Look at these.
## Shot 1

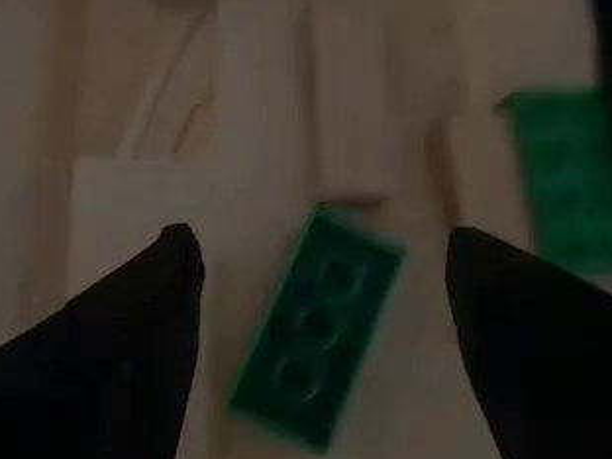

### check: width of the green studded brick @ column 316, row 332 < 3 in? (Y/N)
Y

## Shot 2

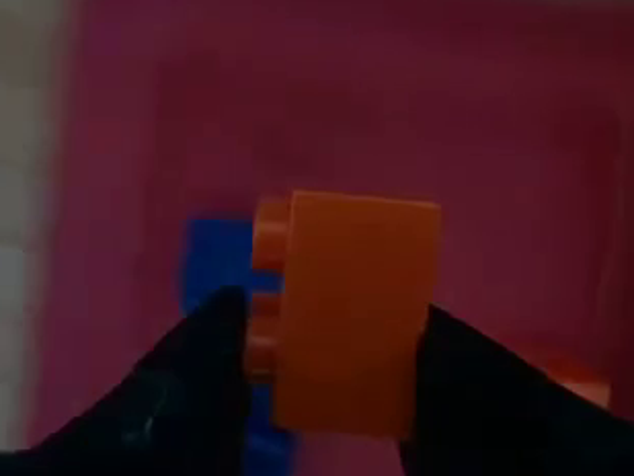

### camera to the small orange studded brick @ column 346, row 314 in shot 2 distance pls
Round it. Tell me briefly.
Approximately 3 in.

